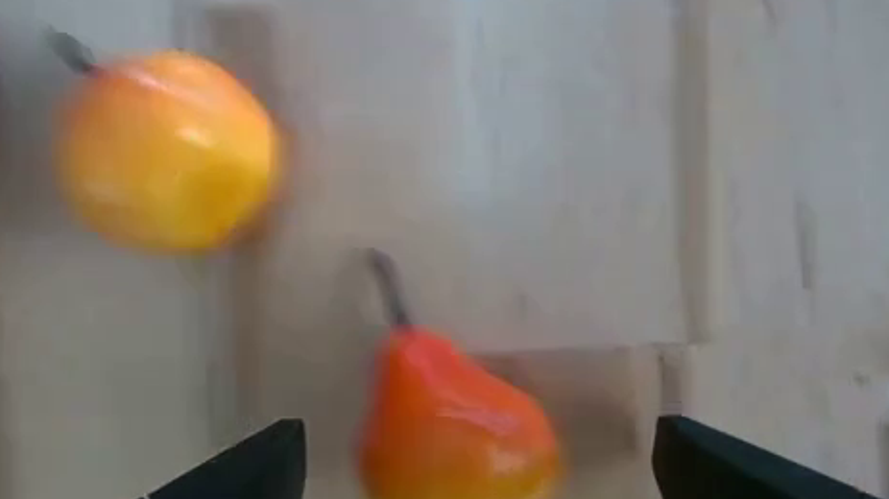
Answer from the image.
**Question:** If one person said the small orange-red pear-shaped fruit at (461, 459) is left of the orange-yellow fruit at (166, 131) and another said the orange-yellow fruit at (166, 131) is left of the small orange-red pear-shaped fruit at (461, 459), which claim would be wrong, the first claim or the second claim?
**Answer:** the first claim

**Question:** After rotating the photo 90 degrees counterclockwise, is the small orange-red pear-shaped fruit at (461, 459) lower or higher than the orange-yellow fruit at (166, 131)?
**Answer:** higher

